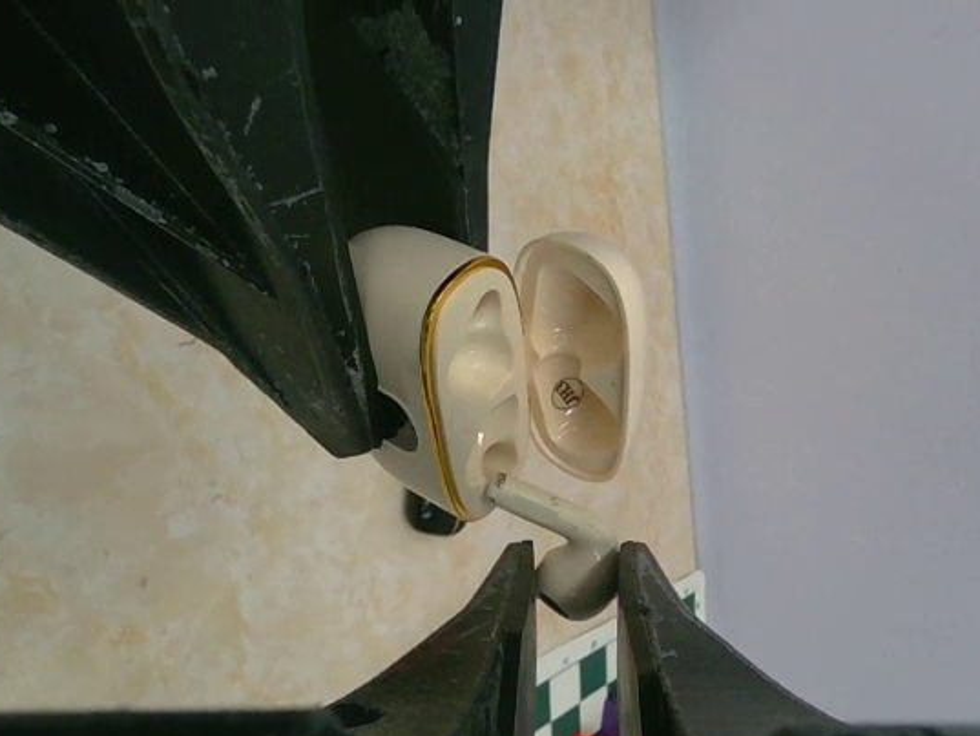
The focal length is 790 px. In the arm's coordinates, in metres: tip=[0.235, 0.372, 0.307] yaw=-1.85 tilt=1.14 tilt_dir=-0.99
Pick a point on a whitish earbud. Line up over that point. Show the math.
Whitish earbud: at (577, 570)
Spot straight below the gripper: (1, 446)
Offset right in the picture ≈ -0.008 m, after correcting for the viewing angle (in raw pixels, the point is right of the landing spot)
Offset up in the picture ≈ -0.001 m
Picture right, in the arm's axes = (cos(yaw), sin(yaw)) = (cos(-1.85), sin(-1.85)) = (-0.276, -0.961)
Picture up, in the arm's axes = (-sin(yaw), cos(yaw)) = (0.961, -0.276)
Move = offset right × picture right + offset up × picture up = -0.008 × (-0.276, -0.961) + (-0.001) × (0.961, -0.276) = (0.001, 0.008) m
Target = tip + move = (0.235, 0.372) + (0.001, 0.008) = (0.236, 0.380) m
Distance to move = √(0.001² + 0.008²) = 0.008 m
Lined up before moving (within 0.02 m)? 0.008 < 0.02, so yes
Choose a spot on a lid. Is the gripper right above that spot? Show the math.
Lid: at (577, 282)
Spot straight below the gripper: (1, 446)
Offset right in the picture ≈ -0.014 m, after correcting for the viewing angle (in raw pixels, the point is right of the landing spot)
Offset up in the picture ≈ 0.048 m
Picture right, in the arm's axes = (cos(yaw), sin(yaw)) = (cos(-1.85), sin(-1.85)) = (-0.276, -0.961)
Picture up, in the arm's axes = (-sin(yaw), cos(yaw)) = (0.961, -0.276)
Move = offset right × picture right + offset up × picture up = -0.014 × (-0.276, -0.961) + 0.048 × (0.961, -0.276) = (0.050, 0.000) m
Target = tip + move = (0.235, 0.372) + (0.050, 0.000) = (0.285, 0.372) m
Distance to move = √(0.050² + 0.000²) = 0.050 m
Lined up (within 0.02 m)? 0.050 ≥ 0.02, so no
